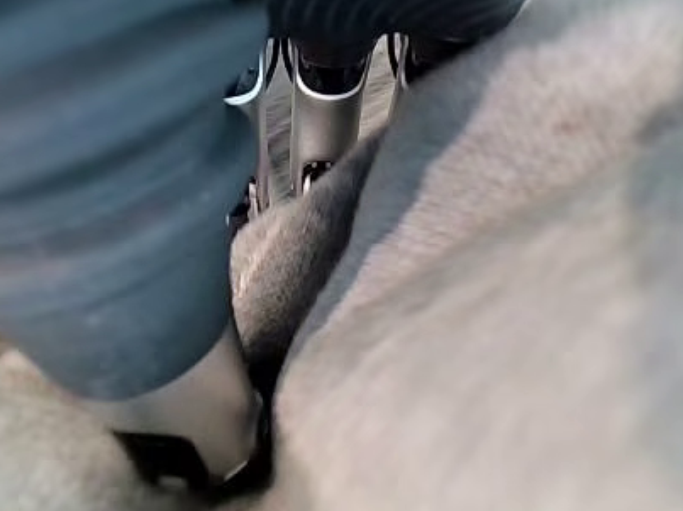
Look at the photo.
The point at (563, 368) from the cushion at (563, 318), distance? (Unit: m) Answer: 0.006
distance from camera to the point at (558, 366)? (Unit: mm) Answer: 54
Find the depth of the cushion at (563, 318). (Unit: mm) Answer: 57
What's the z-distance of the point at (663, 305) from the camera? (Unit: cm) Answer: 5.2
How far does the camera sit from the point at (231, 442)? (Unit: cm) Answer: 7.7
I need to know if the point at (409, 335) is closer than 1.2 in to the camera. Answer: No.
